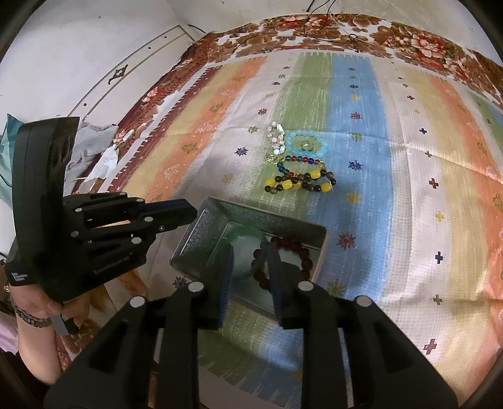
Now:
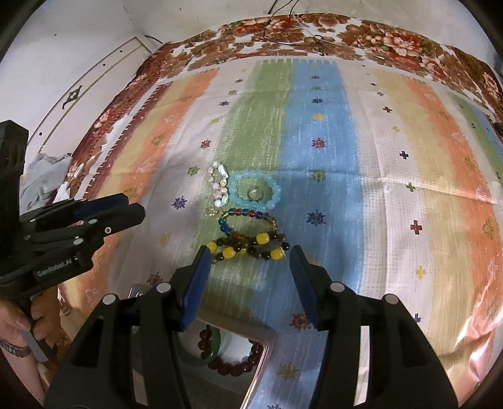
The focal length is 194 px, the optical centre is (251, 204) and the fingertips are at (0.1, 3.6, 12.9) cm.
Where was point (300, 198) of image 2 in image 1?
[342, 151]
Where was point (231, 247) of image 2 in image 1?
[289, 180]
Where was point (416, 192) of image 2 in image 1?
[433, 158]
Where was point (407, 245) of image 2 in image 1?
[427, 193]
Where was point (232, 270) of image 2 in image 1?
[288, 200]
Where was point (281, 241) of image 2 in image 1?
[329, 177]
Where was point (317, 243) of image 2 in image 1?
[357, 182]
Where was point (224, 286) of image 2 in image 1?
[281, 212]
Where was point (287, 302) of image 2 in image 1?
[334, 225]
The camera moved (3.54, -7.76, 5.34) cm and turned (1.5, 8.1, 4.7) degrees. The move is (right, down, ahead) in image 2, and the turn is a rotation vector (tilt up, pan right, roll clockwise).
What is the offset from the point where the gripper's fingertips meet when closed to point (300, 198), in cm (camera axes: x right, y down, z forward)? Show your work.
Match in image 1: (342, 151)
Lens distortion: too large to triangulate
Depth ~ 23.4 cm
Right of the camera = (x - centre x) * depth / focal length = (300 - 251) * 23.4 / 194 = 5.9 cm
Down from the camera = (y - centre y) * depth / focal length = (198 - 204) * 23.4 / 194 = -0.7 cm
Offset = (right, down, depth) - fingertips = (5.9, -0.7, 23.4) - (0.1, 3.6, 12.9) = (5.8, -4.3, 10.5) cm
Between the fingers? no
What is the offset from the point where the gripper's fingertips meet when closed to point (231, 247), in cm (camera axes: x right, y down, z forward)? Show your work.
Match in image 1: (289, 180)
Lens distortion: small
Without the rotation = (289, 180) rotated by (-1.5, -8.1, -4.7) degrees = (259, 184)
Shift in y = 184 - 247 = -63 px
Pixels from centre = 184 - 204 = -20 px
Depth = (focal length * move down - pixels from centre * move ahead) / shift = (194 * (-7.76) - (-20) * 5.34) / (-63) = (-1505.44 - (-106.8)) / (-63) = -1398.64 / (-63) = 22.2 cm
Right of the camera = (x - centre x) * depth / focal length = (231 - 251) * 22.2 / 194 = -2.3 cm
Down from the camera = (y - centre y) * depth / focal length = (247 - 204) * 22.2 / 194 = 4.9 cm
Offset = (right, down, depth) - fingertips = (-2.3, 4.9, 22.2) - (0.1, 3.6, 12.9) = (-2.4, 1.3, 9.3) cm
Between the fingers? no
